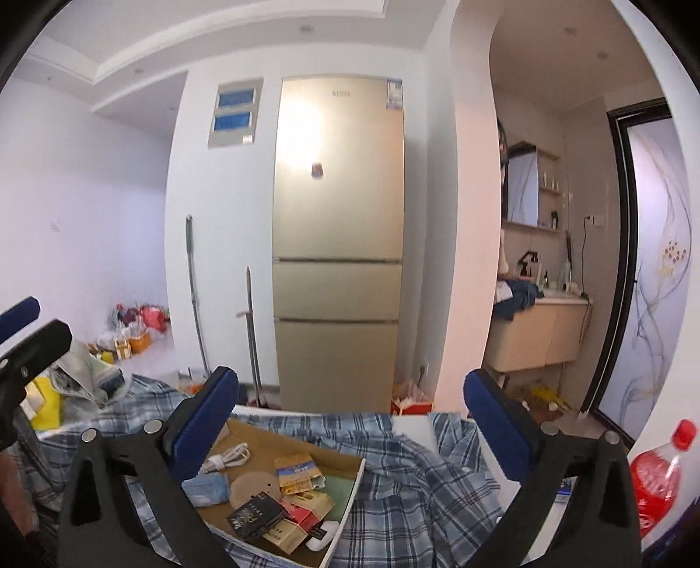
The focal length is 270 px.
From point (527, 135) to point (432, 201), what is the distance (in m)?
1.039

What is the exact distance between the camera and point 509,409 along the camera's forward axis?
7.4 centimetres

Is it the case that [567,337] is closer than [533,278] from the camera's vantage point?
Yes

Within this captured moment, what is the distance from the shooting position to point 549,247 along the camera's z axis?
1531mm

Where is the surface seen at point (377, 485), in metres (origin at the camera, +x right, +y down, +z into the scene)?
(0.040, 0.271, 0.304)

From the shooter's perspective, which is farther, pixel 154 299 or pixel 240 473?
pixel 154 299

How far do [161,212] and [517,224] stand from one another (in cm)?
382.2

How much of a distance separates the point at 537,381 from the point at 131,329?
3.739 m

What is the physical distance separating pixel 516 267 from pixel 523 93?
4.488ft

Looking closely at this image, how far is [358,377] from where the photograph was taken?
3.741 ft

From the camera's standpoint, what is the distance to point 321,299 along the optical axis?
1.074 meters

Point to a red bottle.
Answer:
(656, 485)

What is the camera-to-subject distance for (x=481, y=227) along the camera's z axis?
1101 millimetres

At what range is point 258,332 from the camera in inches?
64.13

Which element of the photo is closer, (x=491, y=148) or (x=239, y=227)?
(x=491, y=148)

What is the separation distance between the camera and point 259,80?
1.292m

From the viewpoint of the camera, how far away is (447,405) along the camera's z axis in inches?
51.02

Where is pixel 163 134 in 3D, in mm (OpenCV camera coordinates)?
(-2359, -2005, 2377)
